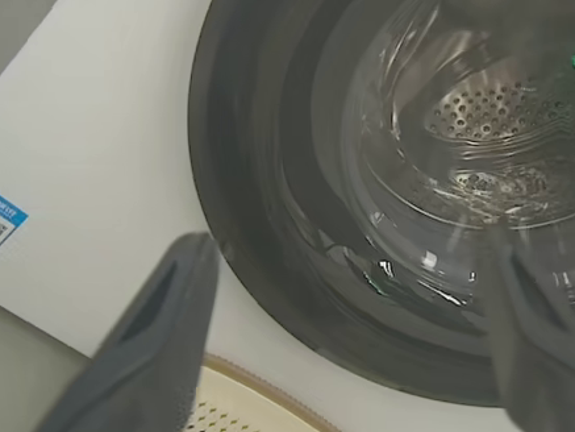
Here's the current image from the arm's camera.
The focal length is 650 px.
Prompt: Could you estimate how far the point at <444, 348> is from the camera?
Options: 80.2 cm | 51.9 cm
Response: 51.9 cm

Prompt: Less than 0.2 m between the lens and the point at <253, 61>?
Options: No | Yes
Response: No

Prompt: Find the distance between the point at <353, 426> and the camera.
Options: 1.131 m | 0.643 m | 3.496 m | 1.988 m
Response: 0.643 m

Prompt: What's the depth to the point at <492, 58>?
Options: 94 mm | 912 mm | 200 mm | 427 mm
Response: 427 mm

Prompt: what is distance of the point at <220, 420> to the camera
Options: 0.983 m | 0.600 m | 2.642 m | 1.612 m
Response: 0.600 m

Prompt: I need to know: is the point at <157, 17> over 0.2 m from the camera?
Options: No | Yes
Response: Yes

